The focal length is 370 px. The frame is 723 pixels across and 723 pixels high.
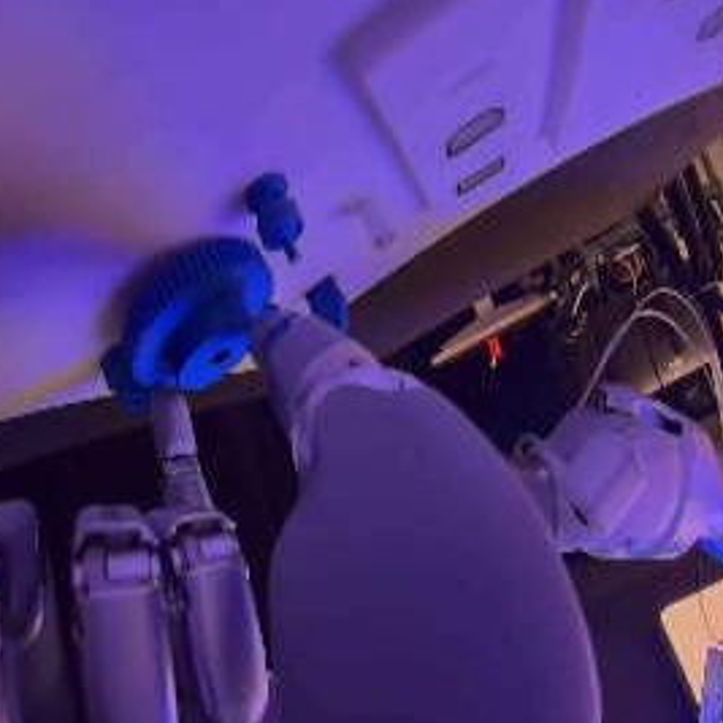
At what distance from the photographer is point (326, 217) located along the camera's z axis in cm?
14.7

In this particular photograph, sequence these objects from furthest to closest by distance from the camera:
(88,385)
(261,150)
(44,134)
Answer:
1. (88,385)
2. (261,150)
3. (44,134)

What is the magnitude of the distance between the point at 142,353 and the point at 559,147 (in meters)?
0.214

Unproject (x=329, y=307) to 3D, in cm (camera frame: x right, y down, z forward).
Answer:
(-1.7, -2.4, 20.5)

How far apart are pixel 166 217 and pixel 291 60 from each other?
0.048 m

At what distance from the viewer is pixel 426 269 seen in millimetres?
294

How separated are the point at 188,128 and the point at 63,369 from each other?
97 millimetres

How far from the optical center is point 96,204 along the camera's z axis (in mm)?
71

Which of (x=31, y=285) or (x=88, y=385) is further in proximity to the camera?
(x=88, y=385)

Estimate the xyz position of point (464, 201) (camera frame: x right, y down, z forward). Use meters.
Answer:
(0.054, -0.067, 0.187)

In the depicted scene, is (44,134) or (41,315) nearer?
(44,134)

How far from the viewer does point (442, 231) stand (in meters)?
0.232

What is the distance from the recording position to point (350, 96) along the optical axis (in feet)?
0.309

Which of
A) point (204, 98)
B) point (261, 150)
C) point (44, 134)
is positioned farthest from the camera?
point (261, 150)

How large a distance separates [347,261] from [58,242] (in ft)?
0.478

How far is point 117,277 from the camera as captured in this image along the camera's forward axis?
9.7cm

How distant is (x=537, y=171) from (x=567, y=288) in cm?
128.3

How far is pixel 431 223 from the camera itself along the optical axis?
8.27 inches

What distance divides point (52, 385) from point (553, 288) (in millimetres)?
1571

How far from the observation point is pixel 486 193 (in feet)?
0.628

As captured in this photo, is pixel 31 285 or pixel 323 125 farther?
pixel 323 125

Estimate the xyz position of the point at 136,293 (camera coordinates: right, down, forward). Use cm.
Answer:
(-7.5, -2.2, 11.0)

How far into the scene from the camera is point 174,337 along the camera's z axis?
0.372 feet
